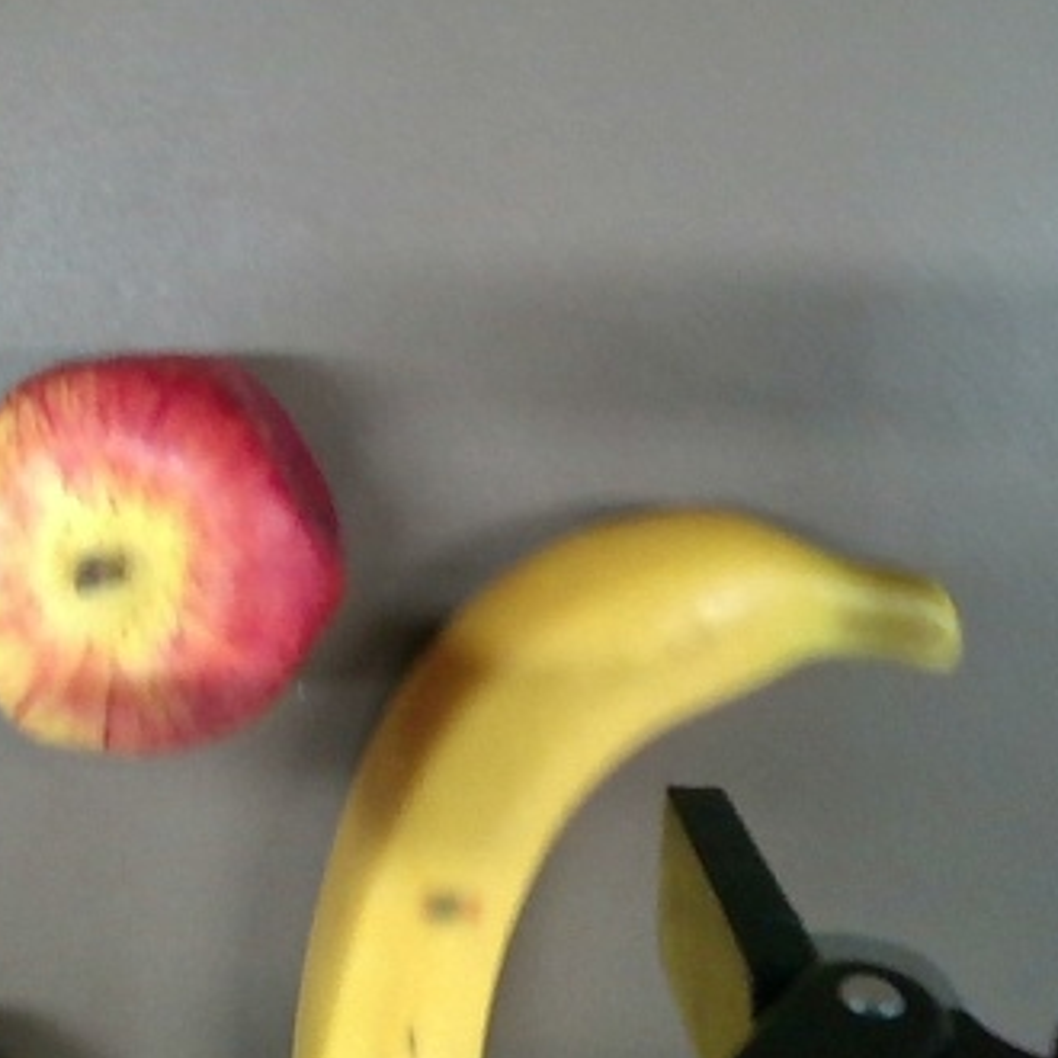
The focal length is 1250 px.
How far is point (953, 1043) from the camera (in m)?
0.101
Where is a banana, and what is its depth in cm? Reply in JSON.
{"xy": [642, 620], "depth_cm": 22.6}
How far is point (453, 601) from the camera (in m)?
0.261
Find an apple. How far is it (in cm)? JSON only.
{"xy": [129, 524], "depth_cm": 20.0}
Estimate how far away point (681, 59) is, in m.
0.253
